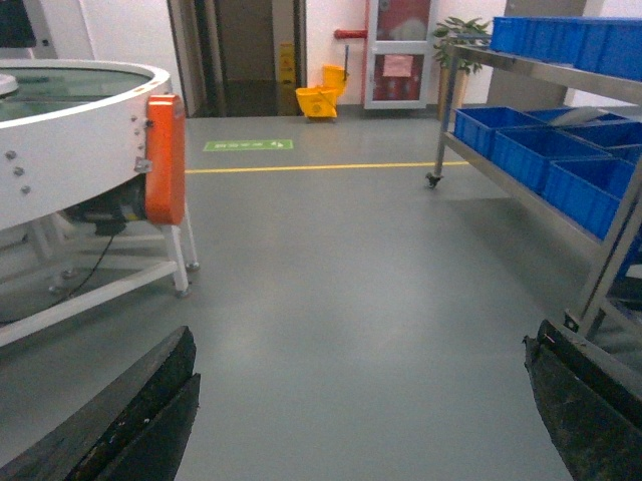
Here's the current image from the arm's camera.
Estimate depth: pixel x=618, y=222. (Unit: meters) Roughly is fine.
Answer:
Approximately 1.25 meters.
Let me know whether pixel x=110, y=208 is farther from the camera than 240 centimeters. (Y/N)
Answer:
N
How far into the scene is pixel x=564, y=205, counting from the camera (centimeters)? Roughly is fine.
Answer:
157 centimeters from the camera.
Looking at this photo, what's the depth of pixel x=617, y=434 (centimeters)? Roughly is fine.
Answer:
I'd estimate 7 centimeters.
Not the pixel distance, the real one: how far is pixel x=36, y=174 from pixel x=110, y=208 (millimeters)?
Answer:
They're about 340 millimeters apart.
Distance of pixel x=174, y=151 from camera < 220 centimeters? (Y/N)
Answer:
Y
